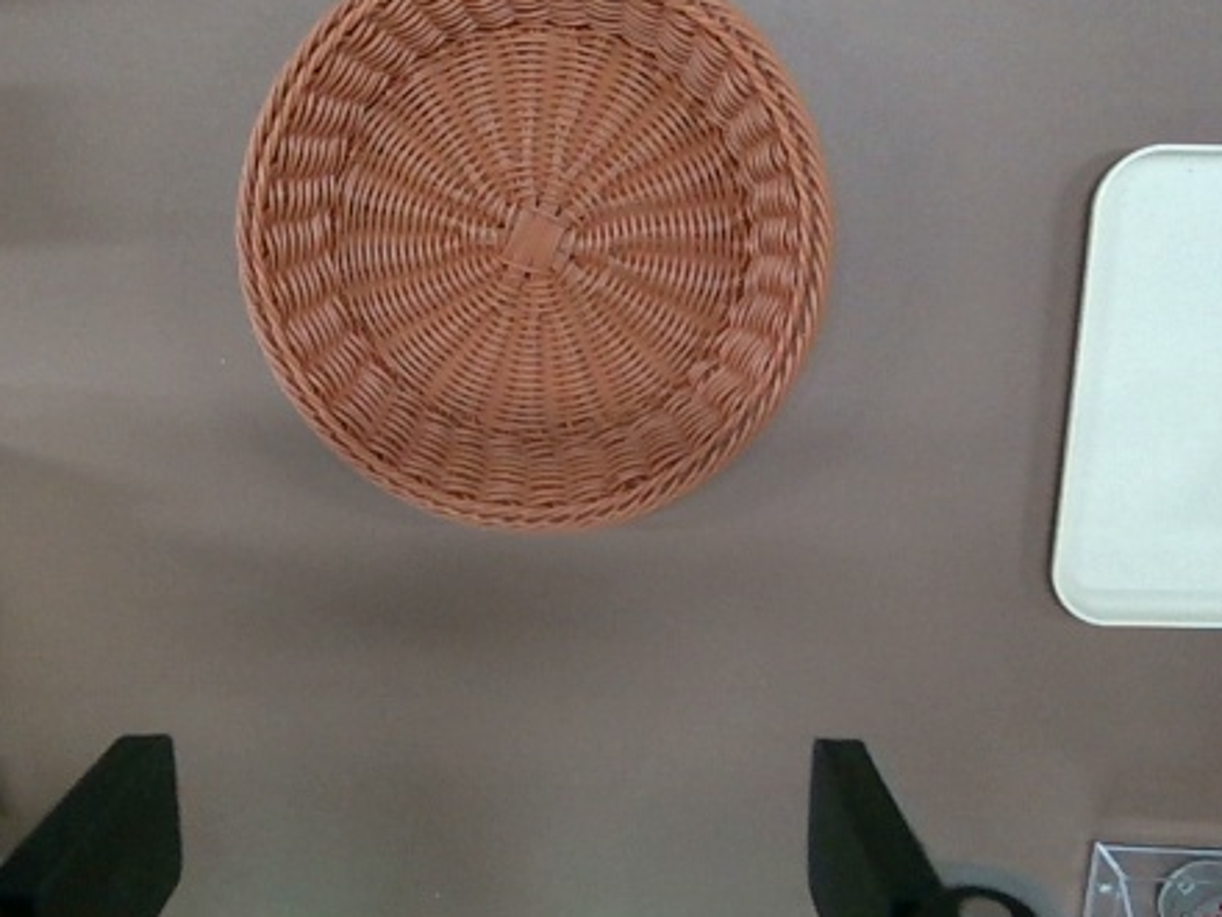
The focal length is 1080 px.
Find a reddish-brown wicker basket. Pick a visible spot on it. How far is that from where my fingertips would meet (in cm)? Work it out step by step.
Where the fingertips would meet: at (502, 754), depth ≈ 16.3 cm
Reddish-brown wicker basket: at (534, 226), depth ≈ 56.5 cm
Ahead = object depth - fingertip depth = 56.5 - 16.3 = 40.2 cm
Right of the fingertips ≈ -1.3 cm
Down from the fingertips ≈ -14.8 cm
Straight-line distance = √(ahead² + right² + down²) = √(40.2² + (-1.3)² + (-14.8)²) = 42.9 cm
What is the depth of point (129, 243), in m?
0.593
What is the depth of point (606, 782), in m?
0.653
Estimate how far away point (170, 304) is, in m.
0.599
